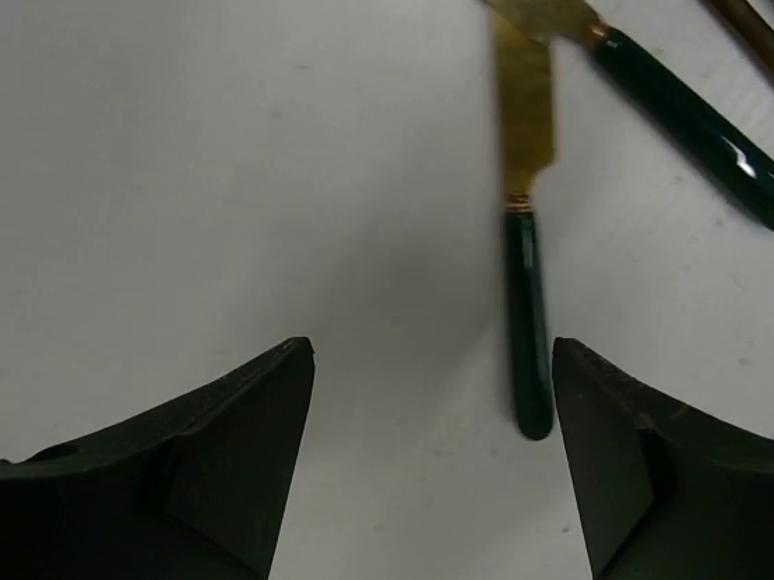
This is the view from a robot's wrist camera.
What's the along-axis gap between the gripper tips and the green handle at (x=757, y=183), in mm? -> 38
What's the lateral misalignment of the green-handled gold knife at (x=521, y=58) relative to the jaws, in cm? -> 2.6 right
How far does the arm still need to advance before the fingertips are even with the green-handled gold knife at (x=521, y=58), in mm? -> 60
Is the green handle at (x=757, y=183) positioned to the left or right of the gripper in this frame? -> right
